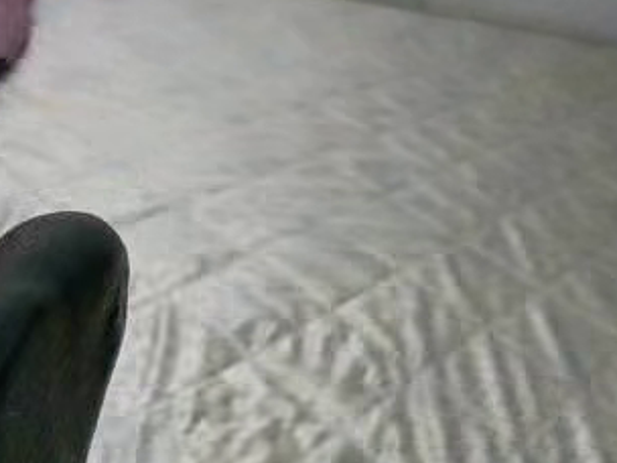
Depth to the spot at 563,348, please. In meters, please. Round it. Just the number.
0.70
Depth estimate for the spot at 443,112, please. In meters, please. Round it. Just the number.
1.05
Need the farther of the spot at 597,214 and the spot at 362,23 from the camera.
spot at 362,23
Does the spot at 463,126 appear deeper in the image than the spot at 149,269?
Yes.
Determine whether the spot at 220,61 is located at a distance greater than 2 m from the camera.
No.
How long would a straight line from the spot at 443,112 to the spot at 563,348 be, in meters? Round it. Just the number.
0.43
